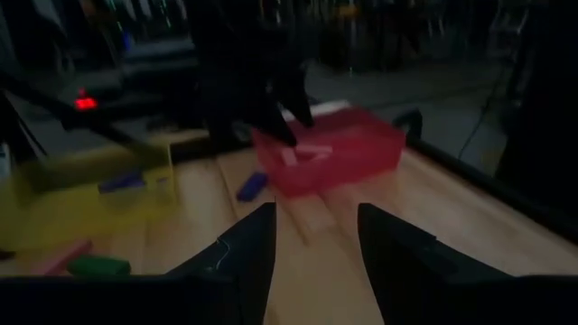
Input: Should the gripper move to the right or to the left in order to pull away from the green block at pixel x=88, y=265? Format: JSON
Output: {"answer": "right"}
Input: Is the pink block at pixel x=52, y=266 more than 20 centimetres distant from the gripper fingertips along a straight line? Format: JSON
Output: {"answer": true}
